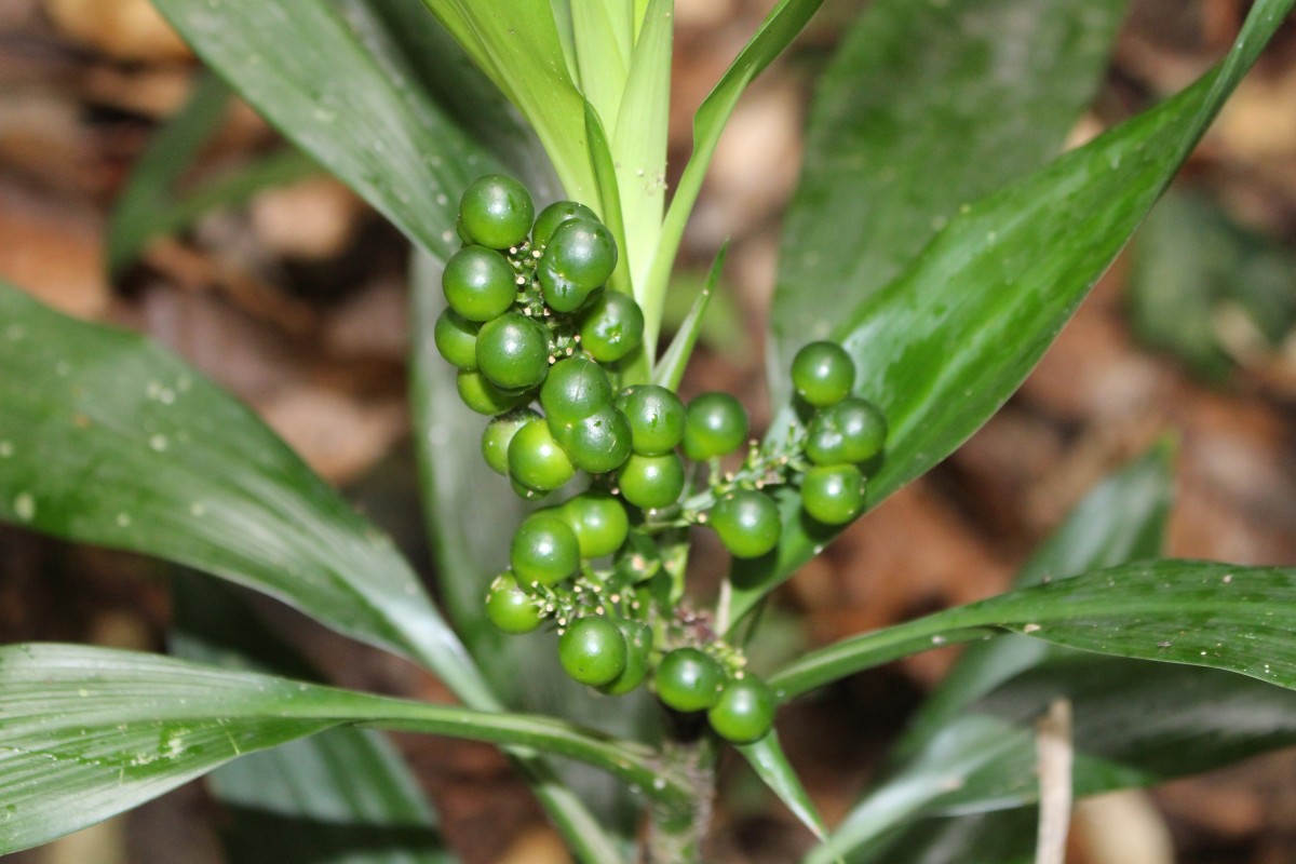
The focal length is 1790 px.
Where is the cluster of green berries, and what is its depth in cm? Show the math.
Pixel: (629, 455)
Opposite edges: (473, 183), (769, 727)
Size in the image = √((769 − 473)² + (727 − 183)²) = 619 px
True size ≈ 7.3 cm
Distance from the camera = focal length × true size ÷ size in the image = 1790 × 7.3 ÷ 619 = 21.1 cm
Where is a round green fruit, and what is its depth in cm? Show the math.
Pixel: (576, 261)
Opposite edges: (552, 306), (598, 221)
Size in the image = √((598 − 552)² + (306 − 221)²) = 97 px
True size ≈ 1.1 cm
Distance from the camera = focal length × true size ÷ size in the image = 1790 × 1.1 ÷ 97 = 20.3 cm
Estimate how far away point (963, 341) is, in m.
0.241
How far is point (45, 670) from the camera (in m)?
0.216
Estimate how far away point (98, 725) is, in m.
0.212
